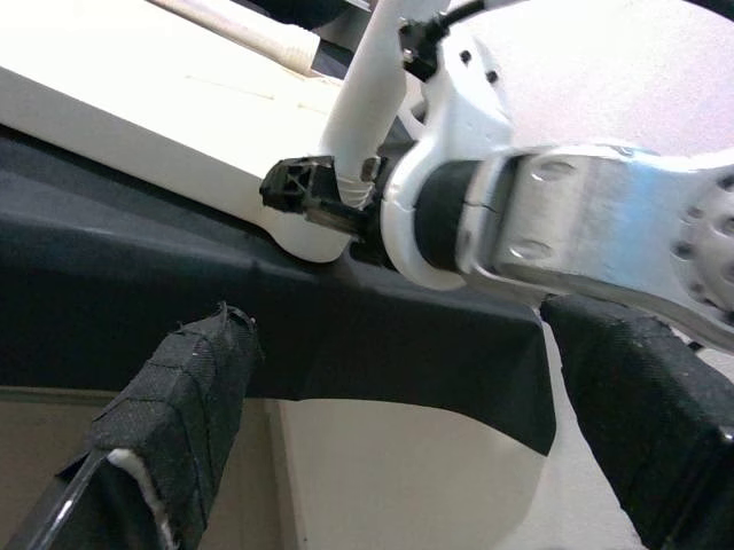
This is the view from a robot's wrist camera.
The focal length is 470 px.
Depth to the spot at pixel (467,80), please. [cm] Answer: around 20 centimetres
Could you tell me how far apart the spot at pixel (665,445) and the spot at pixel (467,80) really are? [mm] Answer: around 168 millimetres
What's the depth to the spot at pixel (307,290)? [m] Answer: around 0.31 metres
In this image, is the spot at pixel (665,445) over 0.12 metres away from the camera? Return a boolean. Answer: false
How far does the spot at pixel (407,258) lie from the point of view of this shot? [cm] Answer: around 20 centimetres
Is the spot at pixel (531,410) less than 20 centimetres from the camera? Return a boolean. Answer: false
